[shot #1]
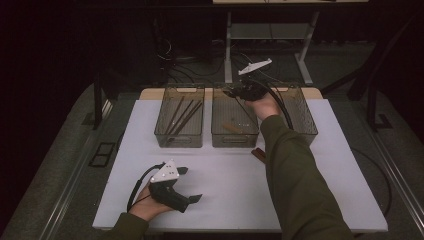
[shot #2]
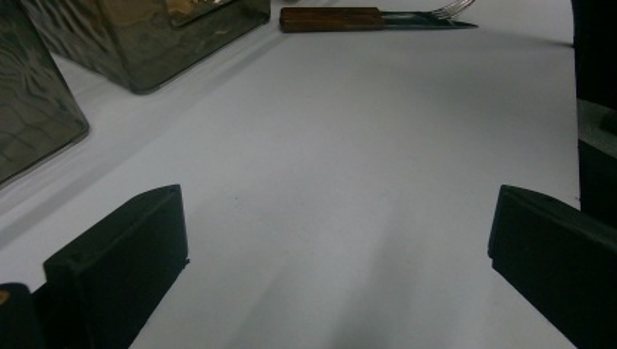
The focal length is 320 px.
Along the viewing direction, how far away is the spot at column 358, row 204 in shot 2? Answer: Approximately 16.8 cm
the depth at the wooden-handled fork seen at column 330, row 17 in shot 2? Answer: Approximately 28.5 cm
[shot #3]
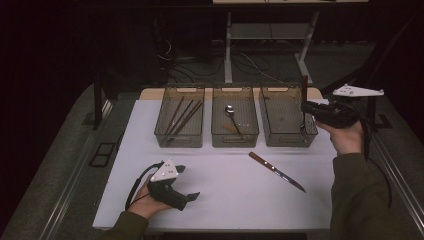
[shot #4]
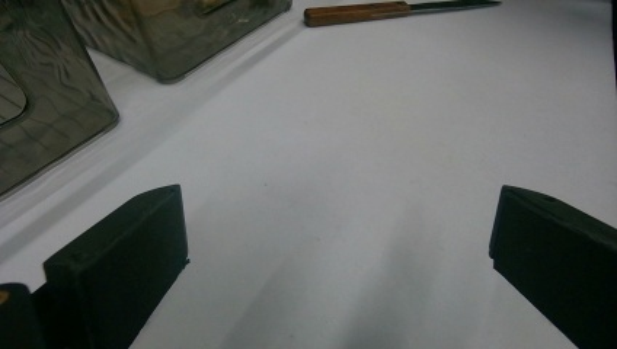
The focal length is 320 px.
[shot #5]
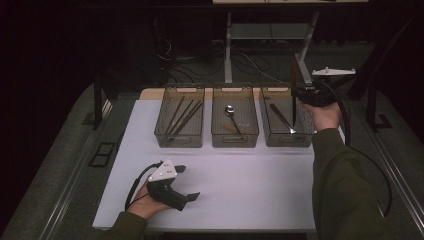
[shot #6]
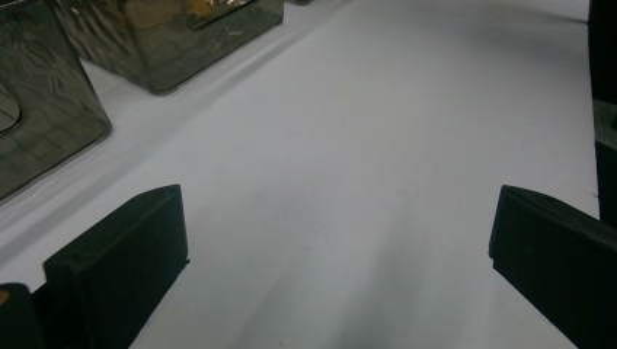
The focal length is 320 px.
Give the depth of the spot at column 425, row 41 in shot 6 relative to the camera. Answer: Approximately 29.3 cm
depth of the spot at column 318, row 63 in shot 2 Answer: Approximately 25.2 cm
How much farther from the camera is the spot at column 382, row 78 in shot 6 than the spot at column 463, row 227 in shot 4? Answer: 9.3 cm
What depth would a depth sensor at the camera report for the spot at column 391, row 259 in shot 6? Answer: Approximately 14.9 cm
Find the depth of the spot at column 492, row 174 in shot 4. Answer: Approximately 17.8 cm
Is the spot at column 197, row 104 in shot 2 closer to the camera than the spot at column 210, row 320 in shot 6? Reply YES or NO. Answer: NO
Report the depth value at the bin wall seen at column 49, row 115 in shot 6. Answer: Approximately 15.1 cm
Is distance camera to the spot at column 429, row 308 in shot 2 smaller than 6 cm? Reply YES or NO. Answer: NO
